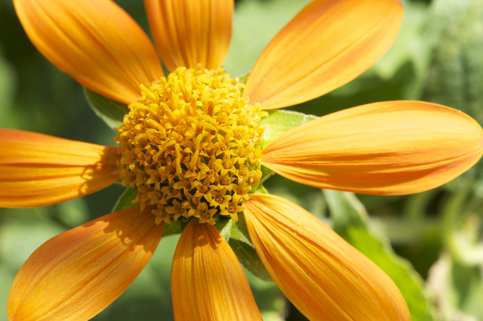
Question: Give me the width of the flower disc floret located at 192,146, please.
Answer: 1.9 centimeters.

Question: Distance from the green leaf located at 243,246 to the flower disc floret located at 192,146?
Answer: 1.5 centimeters.

